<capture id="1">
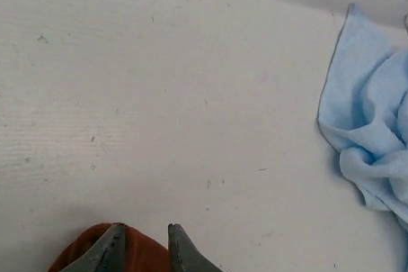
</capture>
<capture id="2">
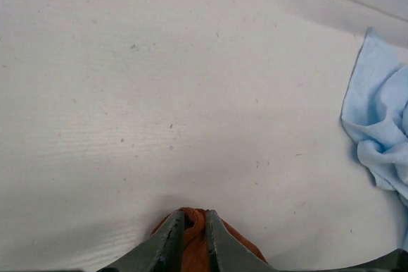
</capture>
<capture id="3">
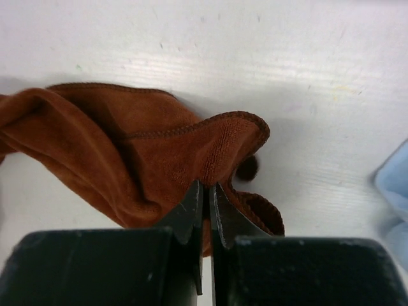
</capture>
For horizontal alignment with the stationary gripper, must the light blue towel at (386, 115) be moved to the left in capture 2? Yes.
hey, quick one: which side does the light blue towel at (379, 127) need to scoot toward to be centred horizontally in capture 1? left
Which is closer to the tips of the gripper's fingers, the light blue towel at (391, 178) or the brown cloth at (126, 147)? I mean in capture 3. brown cloth
